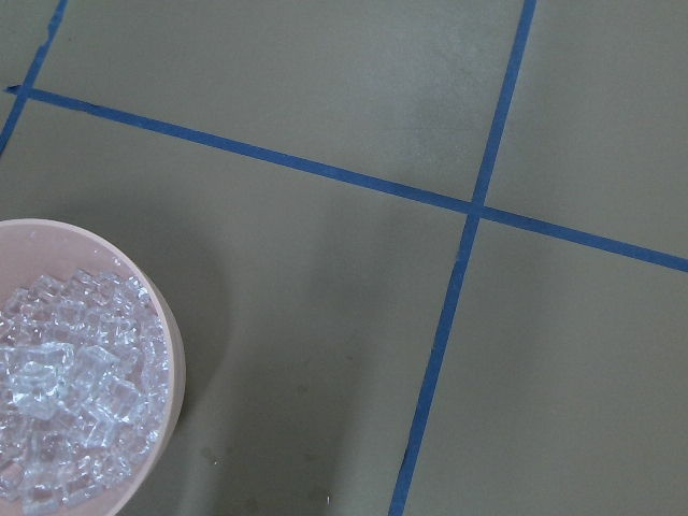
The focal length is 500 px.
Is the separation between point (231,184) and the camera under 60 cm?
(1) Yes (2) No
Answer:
1
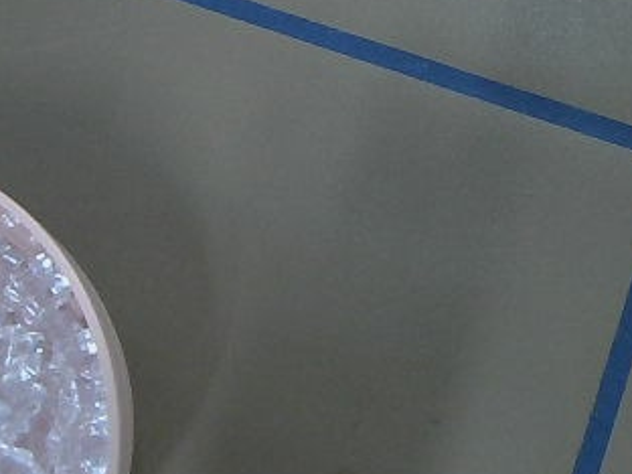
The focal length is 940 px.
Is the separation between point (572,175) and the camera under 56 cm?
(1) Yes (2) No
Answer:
1
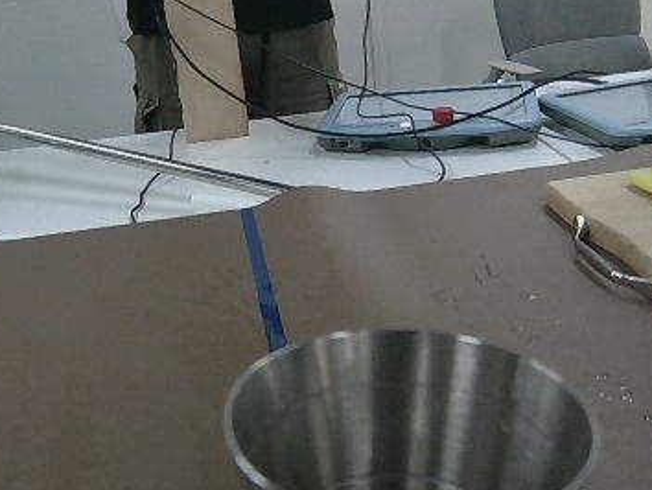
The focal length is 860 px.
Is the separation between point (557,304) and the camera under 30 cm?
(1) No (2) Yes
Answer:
1
